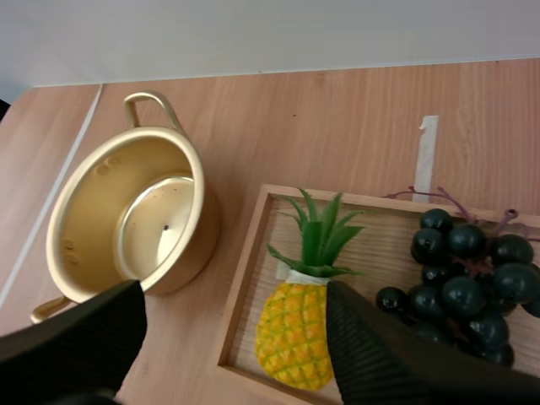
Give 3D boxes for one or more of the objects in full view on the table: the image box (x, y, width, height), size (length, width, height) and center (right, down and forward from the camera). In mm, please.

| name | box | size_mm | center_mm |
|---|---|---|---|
| gold metal pot | [30, 91, 190, 232] | [166, 161, 75] | [-118, 14, 310] |

